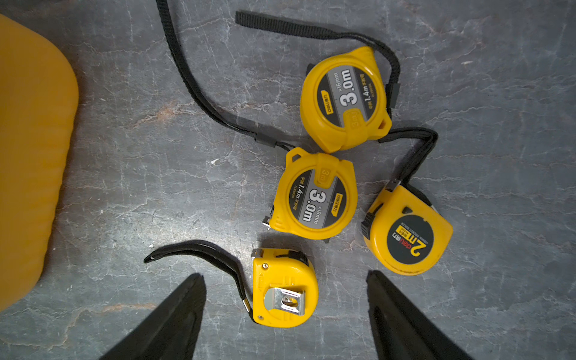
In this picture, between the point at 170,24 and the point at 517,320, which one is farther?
the point at 517,320

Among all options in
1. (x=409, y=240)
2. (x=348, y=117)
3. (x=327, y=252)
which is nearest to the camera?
(x=348, y=117)

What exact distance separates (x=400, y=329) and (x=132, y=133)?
217 millimetres

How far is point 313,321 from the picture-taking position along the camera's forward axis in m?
0.20

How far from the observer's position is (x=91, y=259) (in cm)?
18.6

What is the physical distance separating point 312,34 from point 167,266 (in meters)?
0.23

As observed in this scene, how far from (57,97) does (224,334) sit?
234 millimetres

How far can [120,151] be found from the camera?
6.78 inches

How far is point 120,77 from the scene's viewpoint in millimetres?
164

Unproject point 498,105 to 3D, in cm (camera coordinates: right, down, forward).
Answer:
(17.3, -5.7, 16.7)

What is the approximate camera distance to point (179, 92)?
16.5 cm

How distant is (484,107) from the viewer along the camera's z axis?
16.8 cm

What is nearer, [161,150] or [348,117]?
[348,117]

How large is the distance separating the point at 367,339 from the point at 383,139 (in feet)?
0.57

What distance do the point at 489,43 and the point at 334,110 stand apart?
0.14m

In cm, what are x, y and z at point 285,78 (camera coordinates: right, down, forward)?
(-0.2, -7.9, 16.4)

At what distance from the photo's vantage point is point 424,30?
159 mm

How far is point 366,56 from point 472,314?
23.4 centimetres

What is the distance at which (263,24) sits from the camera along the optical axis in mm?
157

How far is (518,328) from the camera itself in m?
0.20

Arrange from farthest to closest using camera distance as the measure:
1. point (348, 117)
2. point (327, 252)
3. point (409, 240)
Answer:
point (327, 252), point (409, 240), point (348, 117)

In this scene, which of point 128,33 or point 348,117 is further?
point 128,33

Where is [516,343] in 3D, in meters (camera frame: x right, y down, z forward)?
(0.214, 0.142, 0.197)
